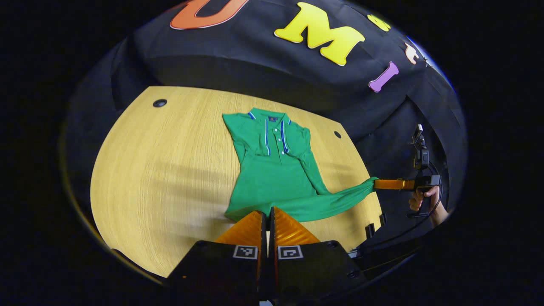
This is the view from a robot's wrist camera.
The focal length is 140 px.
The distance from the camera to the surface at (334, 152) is 20.9 inches.
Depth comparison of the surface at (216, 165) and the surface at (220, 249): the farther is the surface at (216, 165).
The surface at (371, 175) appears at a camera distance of 35.3 inches.
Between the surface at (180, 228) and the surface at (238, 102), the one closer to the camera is the surface at (180, 228).
